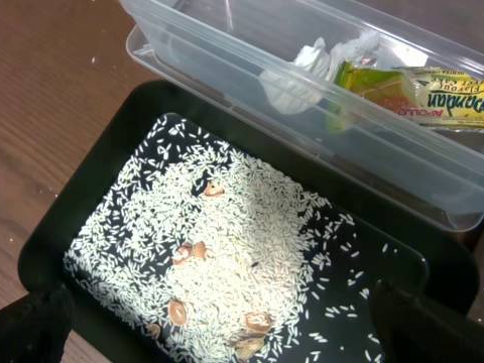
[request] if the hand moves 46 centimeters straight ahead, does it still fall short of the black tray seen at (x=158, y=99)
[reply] No.
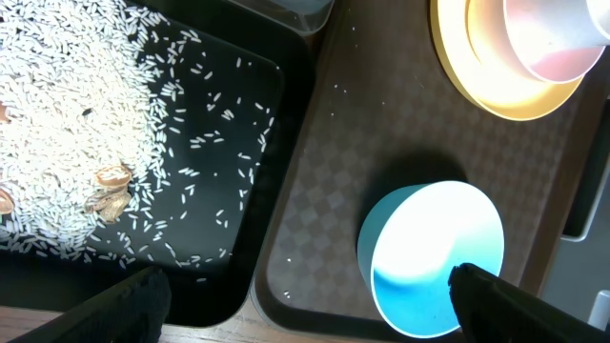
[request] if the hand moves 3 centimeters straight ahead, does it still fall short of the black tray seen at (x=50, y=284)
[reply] Yes.
